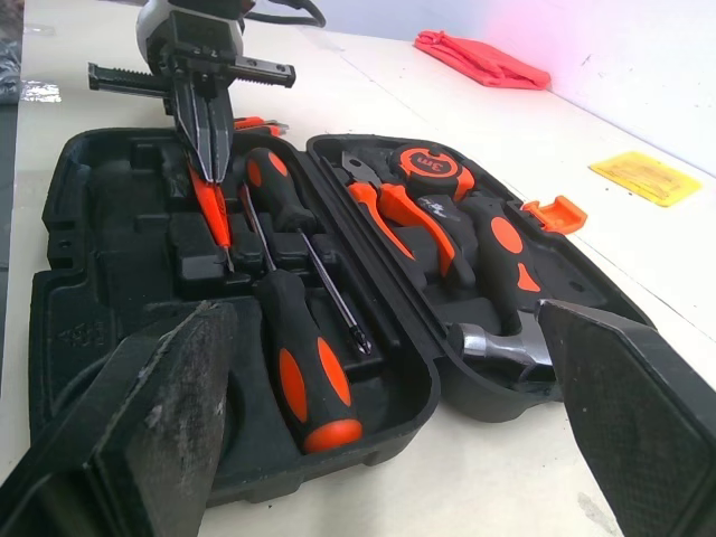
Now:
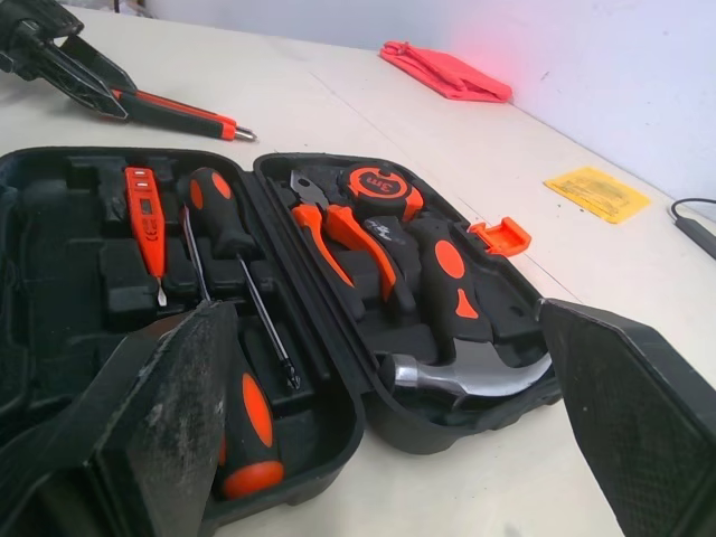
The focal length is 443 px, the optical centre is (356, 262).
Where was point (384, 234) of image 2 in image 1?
[438, 211]
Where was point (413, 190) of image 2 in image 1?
[463, 170]
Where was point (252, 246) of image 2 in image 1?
[312, 221]
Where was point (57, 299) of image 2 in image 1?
[132, 268]
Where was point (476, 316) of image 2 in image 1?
[538, 289]
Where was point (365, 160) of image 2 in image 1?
[413, 142]
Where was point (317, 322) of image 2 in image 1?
[383, 291]
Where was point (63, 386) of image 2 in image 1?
hidden
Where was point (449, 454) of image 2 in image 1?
[517, 424]
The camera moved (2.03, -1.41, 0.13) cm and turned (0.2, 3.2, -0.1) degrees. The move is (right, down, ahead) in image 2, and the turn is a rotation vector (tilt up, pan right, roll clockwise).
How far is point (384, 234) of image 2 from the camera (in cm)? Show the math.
Same point in image 1: (438, 211)
Lens distortion: small
With the camera's turn undone = (438, 211) rotated by (-0.2, -3.2, 0.1) degrees = (413, 213)
Parallax in x = 413 - 384 = 29 px
Pixels from centre = 413 - 356 = 57 px
Depth = (focal length * move right - pixels from centre * move ahead) / parallax = (443 * 2.03 - 57 * 0.13) / 29 = (899.29 - 7.41) / 29 = 891.88 / 29 = 30.8 cm
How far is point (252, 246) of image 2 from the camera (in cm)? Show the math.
Same point in image 1: (312, 221)
Lens distortion: small
With the camera's turn undone = (312, 221) rotated by (-0.2, -3.2, 0.1) degrees = (287, 222)
Parallax in x = 287 - 252 = 35 px
Pixels from centre = 287 - 356 = -69 px
Depth = (focal length * move right - pixels from centre * move ahead) / parallax = (443 * 2.03 - (-69) * 0.13) / 35 = (899.29 - (-8.97)) / 35 = 908.26 / 35 = 26.0 cm
